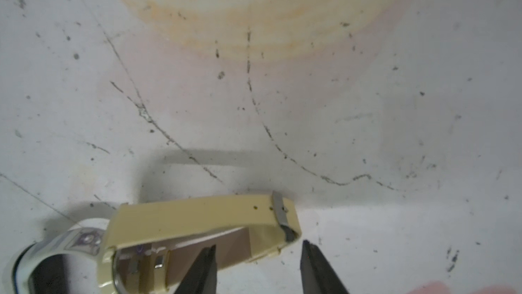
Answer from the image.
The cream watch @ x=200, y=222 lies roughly 2.7 centimetres from the fingertips.
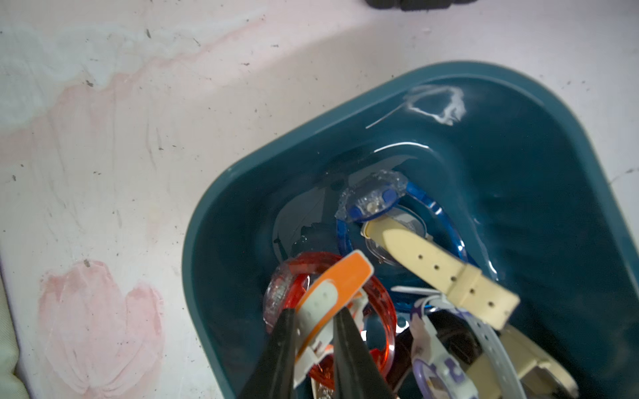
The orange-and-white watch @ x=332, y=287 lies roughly 2.0 centimetres from the fingertips.
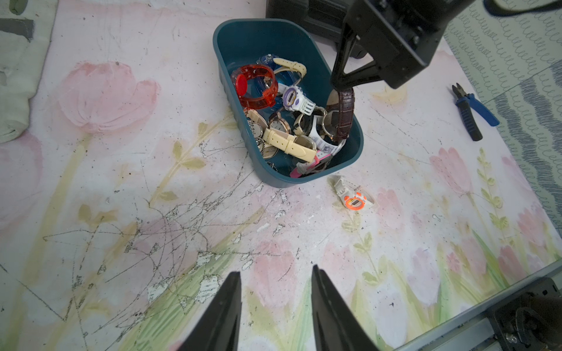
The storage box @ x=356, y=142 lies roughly 23.4 centimetres from the fingertips.
